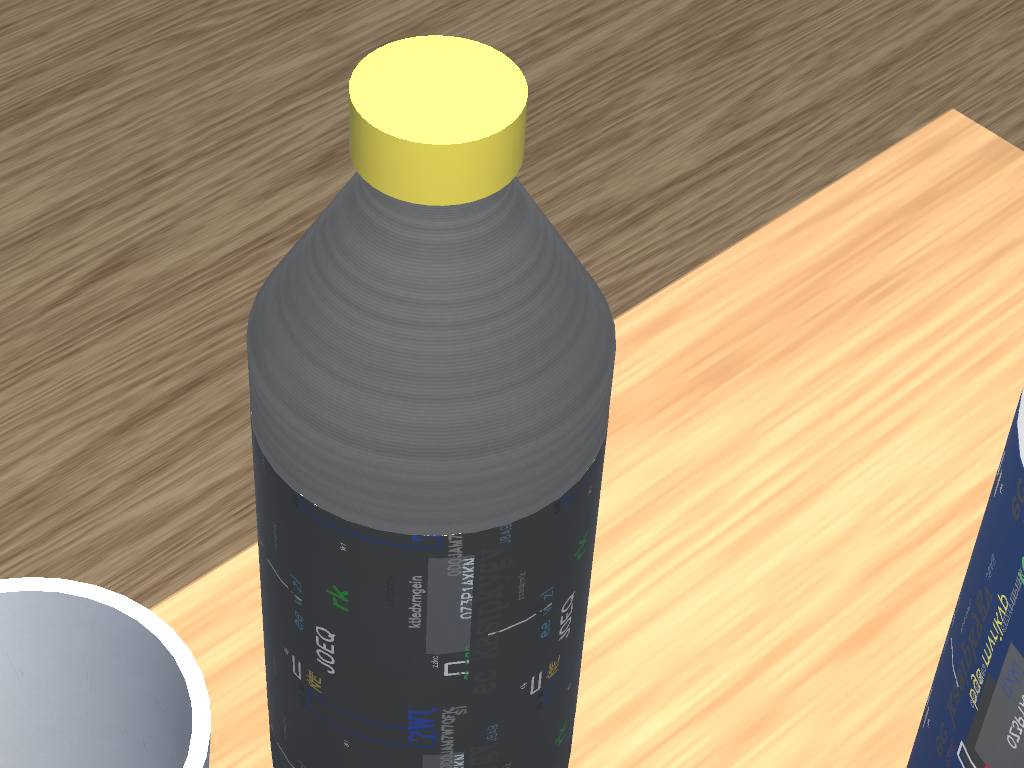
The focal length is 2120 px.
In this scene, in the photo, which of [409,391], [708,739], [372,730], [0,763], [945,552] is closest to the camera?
[409,391]

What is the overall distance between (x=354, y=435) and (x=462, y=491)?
0.02m

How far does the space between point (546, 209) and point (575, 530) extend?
135.2 cm

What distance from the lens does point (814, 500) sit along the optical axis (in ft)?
1.78

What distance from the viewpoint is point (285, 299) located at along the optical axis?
0.38 m

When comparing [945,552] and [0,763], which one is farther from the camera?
[945,552]

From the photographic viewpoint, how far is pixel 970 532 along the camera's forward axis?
21.21 inches

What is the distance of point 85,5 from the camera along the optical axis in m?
1.92

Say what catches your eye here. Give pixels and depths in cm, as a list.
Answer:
- bottle (428, 438): 37.0 cm

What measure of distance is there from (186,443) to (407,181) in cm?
121.4

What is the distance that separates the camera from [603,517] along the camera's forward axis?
53.7 centimetres

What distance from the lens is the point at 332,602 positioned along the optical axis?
0.41 meters

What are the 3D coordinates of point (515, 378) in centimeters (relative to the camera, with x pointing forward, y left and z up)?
(37.2, -0.1, 0.1)

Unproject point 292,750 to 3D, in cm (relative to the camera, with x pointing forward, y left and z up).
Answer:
(45.4, 4.7, -7.8)

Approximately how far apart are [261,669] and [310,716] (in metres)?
0.06

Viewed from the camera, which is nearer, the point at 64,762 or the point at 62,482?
the point at 64,762

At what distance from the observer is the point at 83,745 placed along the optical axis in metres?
0.39

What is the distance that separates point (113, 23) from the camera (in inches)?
74.85
